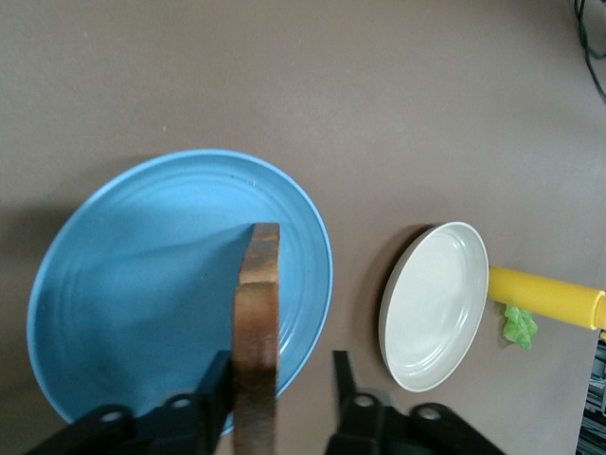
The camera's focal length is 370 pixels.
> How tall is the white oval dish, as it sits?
about 23 mm
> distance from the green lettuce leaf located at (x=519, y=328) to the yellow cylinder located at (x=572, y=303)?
about 171 mm
